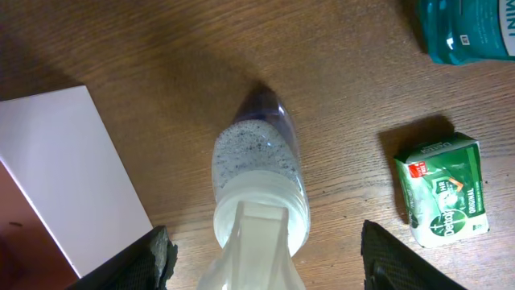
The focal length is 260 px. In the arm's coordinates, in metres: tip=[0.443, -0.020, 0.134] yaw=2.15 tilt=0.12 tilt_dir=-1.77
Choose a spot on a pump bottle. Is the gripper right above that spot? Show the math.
Pump bottle: pixel (257, 161)
Where the gripper would land: (270, 130)
Offset right in the picture: about -0.001 m
Offset up in the picture: about 0.016 m (measured in the arm's xy plane; from this camera angle, the point appears below the landing spot)
Picture right, in the arm's axes = (cos(yaw), sin(yaw)) = (cos(2.15), sin(2.15)) = (-0.547, 0.837)
Picture up, in the arm's axes = (-sin(yaw), cos(yaw)) = (-0.837, -0.547)
Move = offset right * picture right + offset up * picture up = -0.001 * (-0.547, 0.837) + 0.016 * (-0.837, -0.547) = (-0.013, -0.010) m
Goal = tip + move = (0.443, -0.020) + (-0.013, -0.010) = (0.430, -0.030) m
Length of the move = sqrt((-0.013)^2 + (-0.010)^2) = 0.016 m
Lined up (within 0.02 m)? 0.016 < 0.02, so yes
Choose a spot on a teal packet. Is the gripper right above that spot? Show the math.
Teal packet: pixel (471, 29)
Where the gripper would land: (270, 130)
Offset right in the picture: about 0.111 m
Offset up in the picture: about 0.076 m
Picture right, in the arm's axes = (cos(yaw), sin(yaw)) = (cos(2.15), sin(2.15)) = (-0.547, 0.837)
Picture up, in the arm's axes = (-sin(yaw), cos(yaw)) = (-0.837, -0.547)
Move = offset right * picture right + offset up * picture up = 0.111 * (-0.547, 0.837) + 0.076 * (-0.837, -0.547) = (-0.124, 0.051) m
Goal = tip + move = (0.443, -0.020) + (-0.124, 0.051) = (0.319, 0.031) m
Length of the move = sqrt((-0.124)^2 + 0.051^2) = 0.134 m
Lined up (within 0.02 m)? 0.134 >= 0.02, so no
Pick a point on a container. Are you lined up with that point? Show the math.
Container: pixel (65, 168)
Where the gripper would land: (270, 130)
Offset right in the picture: about -0.147 m
Offset up in the picture: about -0.016 m
Picture right, in the arm's axes = (cos(yaw), sin(yaw)) = (cos(2.15), sin(2.15)) = (-0.547, 0.837)
Picture up, in the arm's axes = (-sin(yaw), cos(yaw)) = (-0.837, -0.547)
Move = offset right * picture right + offset up * picture up = -0.147 * (-0.547, 0.837) + (-0.016) * (-0.837, -0.547) = (0.094, -0.114) m
Goal = tip + move = (0.443, -0.020) + (0.094, -0.114) = (0.537, -0.134) m
Length of the move = sqrt(0.094^2 + (-0.114)^2) = 0.148 m
Lined up (within 0.02 m)? 0.148 >= 0.02, so no
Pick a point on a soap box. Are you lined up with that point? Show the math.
Soap box: pixel (442, 189)
Where the gripper would land: (270, 130)
Offset right in the picture: about 0.134 m
Offset up in the picture: about -0.034 m
Picture right, in the arm's axes = (cos(yaw), sin(yaw)) = (cos(2.15), sin(2.15)) = (-0.547, 0.837)
Picture up, in the arm's axes = (-sin(yaw), cos(yaw)) = (-0.837, -0.547)
Move = offset right * picture right + offset up * picture up = 0.134 * (-0.547, 0.837) + (-0.034) * (-0.837, -0.547) = (-0.045, 0.131) m
Goal = tip + move = (0.443, -0.020) + (-0.045, 0.131) = (0.398, 0.111) m
Length of the move = sqrt((-0.045)^2 + 0.131^2) = 0.139 m
Lined up (within 0.02 m)? 0.139 >= 0.02, so no
